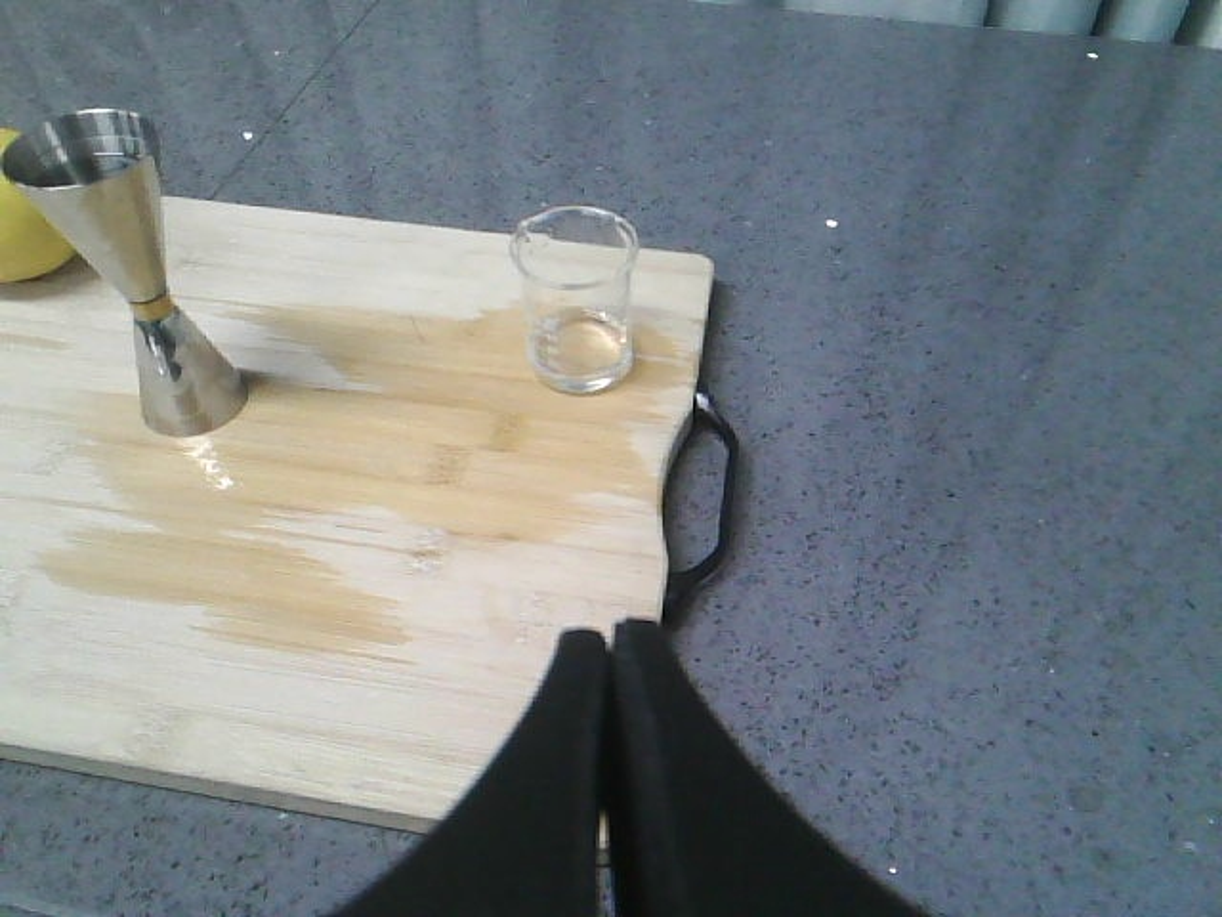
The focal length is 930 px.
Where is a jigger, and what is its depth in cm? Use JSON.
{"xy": [83, 167], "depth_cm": 30.4}
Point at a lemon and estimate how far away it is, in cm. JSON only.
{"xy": [35, 249], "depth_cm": 40.3}
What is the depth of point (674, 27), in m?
0.638
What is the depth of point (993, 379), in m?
0.416
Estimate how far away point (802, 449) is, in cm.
38.8
